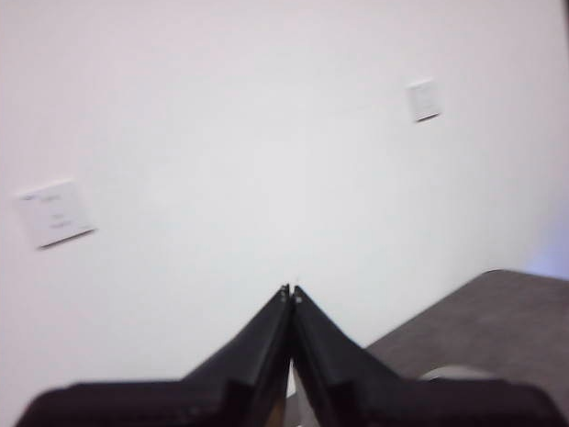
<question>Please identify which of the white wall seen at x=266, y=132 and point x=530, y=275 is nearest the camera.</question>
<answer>white wall seen at x=266, y=132</answer>
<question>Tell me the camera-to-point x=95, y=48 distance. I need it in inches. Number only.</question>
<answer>28.9</answer>
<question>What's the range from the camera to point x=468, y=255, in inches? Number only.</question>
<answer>46.3</answer>
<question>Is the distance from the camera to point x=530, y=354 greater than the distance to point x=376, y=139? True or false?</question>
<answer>False</answer>
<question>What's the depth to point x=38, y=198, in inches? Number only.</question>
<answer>27.7</answer>
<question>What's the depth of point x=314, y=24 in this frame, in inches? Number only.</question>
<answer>36.3</answer>
